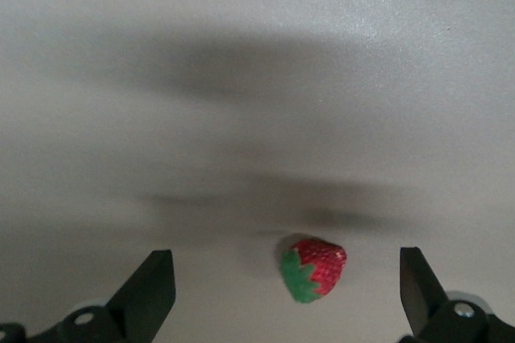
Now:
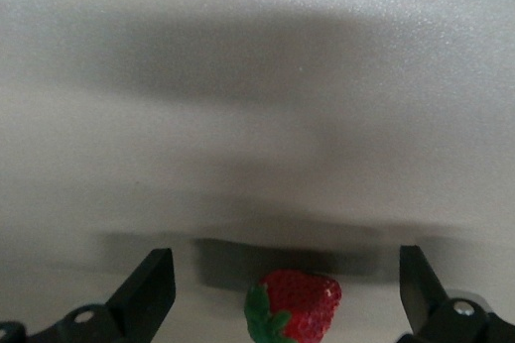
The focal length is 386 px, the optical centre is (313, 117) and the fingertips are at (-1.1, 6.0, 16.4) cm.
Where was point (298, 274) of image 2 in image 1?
[317, 242]
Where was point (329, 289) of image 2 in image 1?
[339, 253]
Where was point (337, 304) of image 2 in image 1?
[344, 263]
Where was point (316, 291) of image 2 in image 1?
[330, 254]
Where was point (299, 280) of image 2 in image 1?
[318, 246]
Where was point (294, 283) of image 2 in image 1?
[315, 248]
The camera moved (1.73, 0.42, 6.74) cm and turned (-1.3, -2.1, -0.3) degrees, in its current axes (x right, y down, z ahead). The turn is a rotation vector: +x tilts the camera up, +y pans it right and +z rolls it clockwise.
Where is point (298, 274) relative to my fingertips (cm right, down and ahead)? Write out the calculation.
In image 1: (317, 242)
Lens distortion: small
With the camera's turn undone = (317, 242) rotated by (1.3, 2.1, 0.3) degrees = (330, 233)
Disparity in y = 233 - 274 = -41 px
Pixels from centre = 233 - 117 = 116 px
Depth = (focal length · move down - pixels from centre · move ahead) / disparity = (386 · 0.42 - 116 · 6.74) / (-41) = (162.12 - 781.84) / (-41) = -619.72 / (-41) = 15.1 cm
Right of the camera = (x - centre x) · depth / focal length = (298 - 313) · 15.1 / 386 = -0.6 cm
Down from the camera = (y - centre y) · depth / focal length = (274 - 117) · 15.1 / 386 = 6.1 cm
Offset = (right, down, depth) - fingertips = (-0.6, 6.1, 15.1) - (-1.1, 6.0, 16.4) = (0.5, 0.1, -1.3) cm
Between the fingers? yes
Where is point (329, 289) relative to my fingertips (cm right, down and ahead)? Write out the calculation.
In image 1: (339, 253)
Lens distortion: small
With the camera's turn undone = (339, 253) rotated by (1.3, 2.1, 0.3) degrees = (352, 244)
Disparity in y = 244 - 289 = -45 px
Pixels from centre = 244 - 117 = 127 px
Depth = (focal length · move down - pixels from centre · move ahead) / disparity = (386 · 0.42 - 127 · 6.74) / (-45) = (162.12 - 855.98) / (-45) = -693.86 / (-45) = 15.4 cm
Right of the camera ≈ 0.7 cm
Down from the camera ≈ 7.0 cm
Offset = (right, down, depth) - fingertips = (0.7, 7.0, 15.4) - (-1.1, 6.0, 16.4) = (1.8, 1.0, -1.0) cm
Between the fingers? yes
